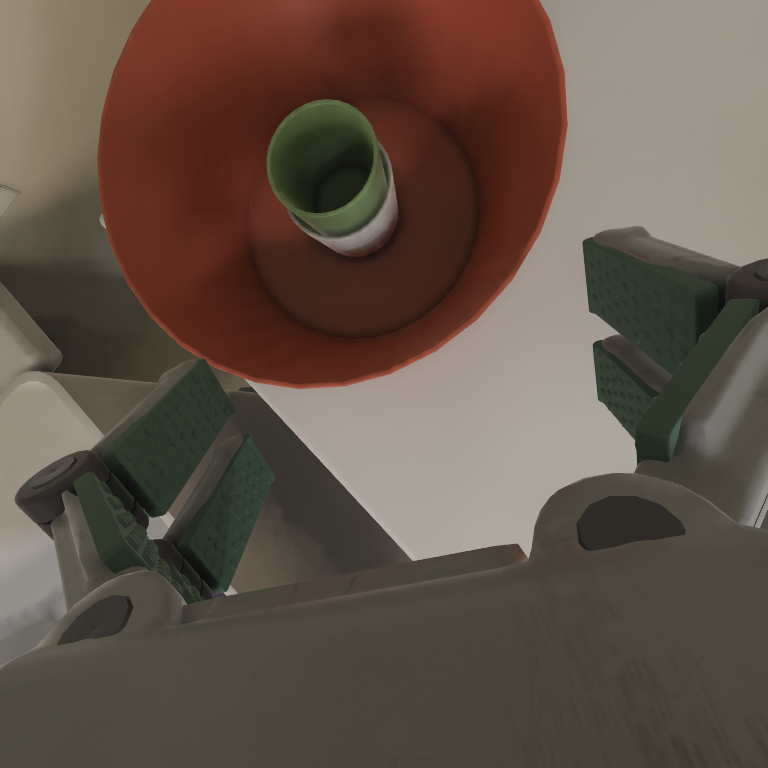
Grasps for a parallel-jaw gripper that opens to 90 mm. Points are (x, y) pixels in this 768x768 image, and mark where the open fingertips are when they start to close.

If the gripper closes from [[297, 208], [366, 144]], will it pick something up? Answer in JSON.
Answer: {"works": false, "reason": "too_narrow"}

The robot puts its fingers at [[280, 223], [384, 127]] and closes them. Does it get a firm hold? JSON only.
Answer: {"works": true}

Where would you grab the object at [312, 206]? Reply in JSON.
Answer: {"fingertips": [[278, 232], [403, 141]]}

